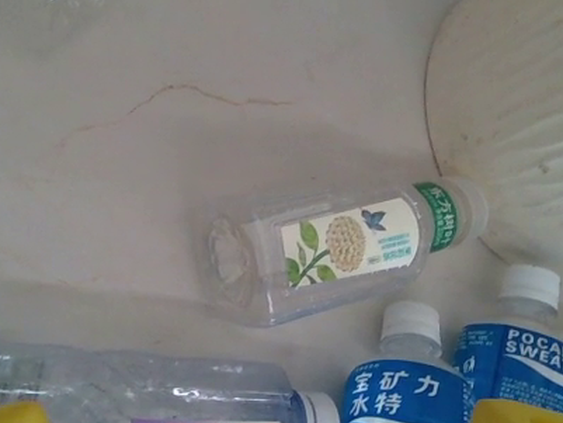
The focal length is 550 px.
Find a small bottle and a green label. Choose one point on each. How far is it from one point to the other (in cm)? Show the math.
Small bottle: pixel (284, 259), depth ~ 22.8 cm
Green label: pixel (442, 207), depth ~ 29.1 cm
Gap across the image ~ 9.1 cm
Depth gap = 29.1 - 22.8 = 6.3 cm
Distance = sqrt(gap across the image**2 + depth gap**2) = sqrt(9.1**2 + 6.3**2) = 11.1 cm
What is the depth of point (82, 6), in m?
0.270
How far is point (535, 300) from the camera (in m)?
0.305
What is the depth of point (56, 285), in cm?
25.0
